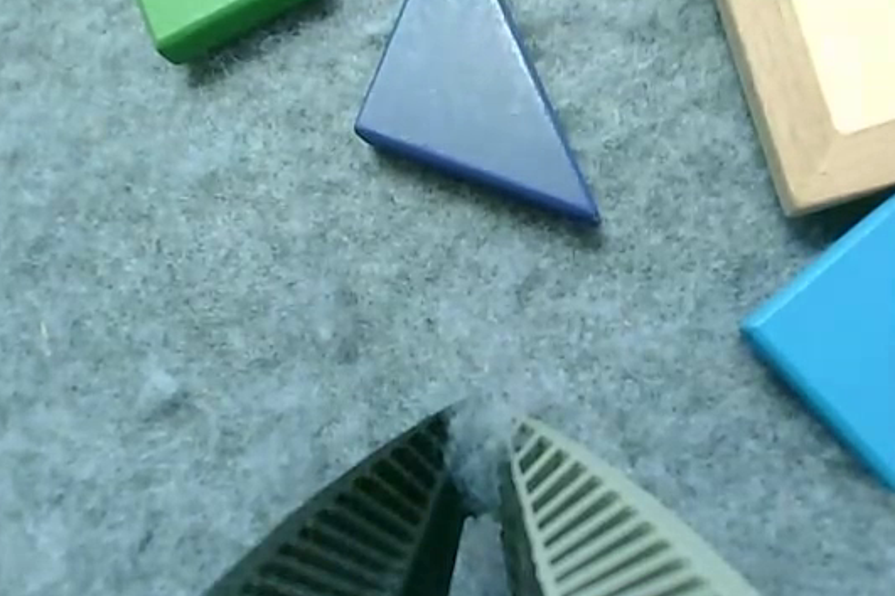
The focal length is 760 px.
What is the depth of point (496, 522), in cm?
12.8
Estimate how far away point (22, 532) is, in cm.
14.7
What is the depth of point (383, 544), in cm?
9.8
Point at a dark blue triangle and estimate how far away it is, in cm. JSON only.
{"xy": [469, 88], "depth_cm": 13.1}
